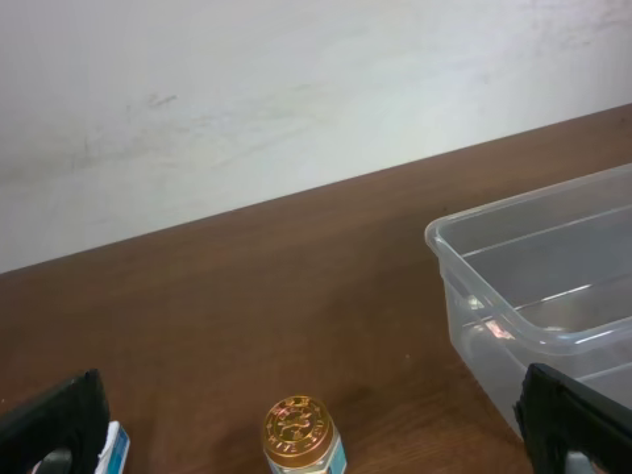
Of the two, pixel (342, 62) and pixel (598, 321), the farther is pixel (342, 62).
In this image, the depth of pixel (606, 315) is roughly 319 mm.
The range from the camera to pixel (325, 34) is 549 mm.
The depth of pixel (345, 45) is 560 mm.
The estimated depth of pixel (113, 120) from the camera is 537 mm.
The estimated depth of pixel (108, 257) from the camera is 568 mm.
